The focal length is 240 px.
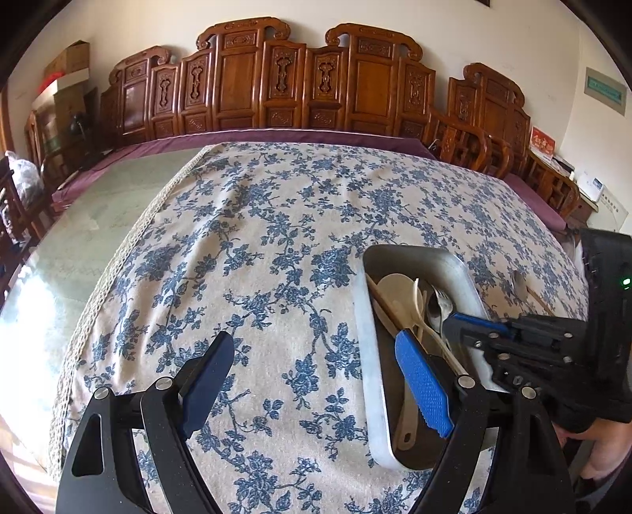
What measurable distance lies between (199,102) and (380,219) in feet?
4.18

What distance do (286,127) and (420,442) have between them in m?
1.32

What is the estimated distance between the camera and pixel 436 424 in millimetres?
67

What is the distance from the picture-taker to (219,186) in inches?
16.33

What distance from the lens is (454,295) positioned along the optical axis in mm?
247

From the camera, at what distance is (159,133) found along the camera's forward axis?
105.2 centimetres

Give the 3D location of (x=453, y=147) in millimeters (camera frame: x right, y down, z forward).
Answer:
(604, -532, 844)

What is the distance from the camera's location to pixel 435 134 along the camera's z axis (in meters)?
1.00

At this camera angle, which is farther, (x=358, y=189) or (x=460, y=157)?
(x=460, y=157)

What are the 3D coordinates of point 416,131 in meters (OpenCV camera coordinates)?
(0.548, -0.751, 1.093)

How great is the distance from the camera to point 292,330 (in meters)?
0.23

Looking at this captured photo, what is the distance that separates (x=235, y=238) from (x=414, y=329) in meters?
0.25

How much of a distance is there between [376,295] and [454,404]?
168mm

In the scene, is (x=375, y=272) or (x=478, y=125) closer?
(x=375, y=272)

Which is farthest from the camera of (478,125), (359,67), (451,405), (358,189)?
(478,125)

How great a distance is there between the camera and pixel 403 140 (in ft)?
3.51

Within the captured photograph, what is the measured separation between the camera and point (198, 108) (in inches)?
39.68
